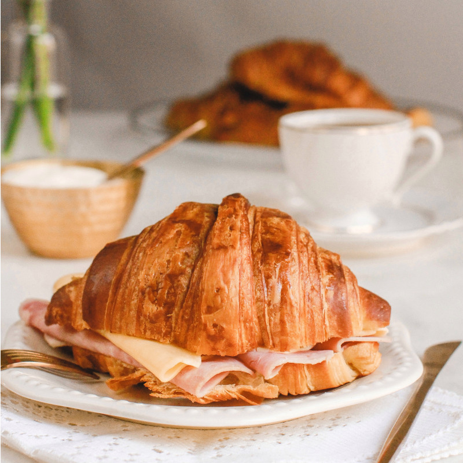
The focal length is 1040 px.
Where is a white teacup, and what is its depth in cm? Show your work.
Pixel: (352, 161)
Edges: (285, 166), (441, 154)
Size in pixels = sqrt((441 - 285)**2 + (166 - 154)**2) = 156 px
Physical size ~ 10.1 cm
Distance = focal length * physical size / size in pixels = 1040 * 10.1 / 156 = 67.3 cm
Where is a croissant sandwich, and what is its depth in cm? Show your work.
Pixel: (216, 309)
Edges: (22, 304), (387, 312)
Size in pixels = sqrt((387 - 22)**2 + (312 - 304)**2) = 365 px
Physical size ~ 14.9 cm
Distance = focal length * physical size / size in pixels = 1040 * 14.9 / 365 = 42.5 cm
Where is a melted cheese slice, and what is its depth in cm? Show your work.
Pixel: (155, 354)
Edges: (98, 332), (197, 367)
Size in pixels = sqrt((197 - 98)**2 + (367 - 332)**2) = 105 px
Physical size ~ 4.2 cm
Distance = focal length * physical size / size in pixels = 1040 * 4.2 / 105 = 41.6 cm
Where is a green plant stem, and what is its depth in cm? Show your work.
Pixel: (43, 93)
Edges: (39, 35), (48, 150)
Size in pixels = sqrt((48 - 39)**2 + (150 - 35)**2) = 115 px
Physical size ~ 9.3 cm
Distance = focal length * physical size / size in pixels = 1040 * 9.3 / 115 = 84.1 cm
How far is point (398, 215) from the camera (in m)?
0.69
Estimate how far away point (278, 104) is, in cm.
95.5
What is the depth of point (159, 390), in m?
0.42
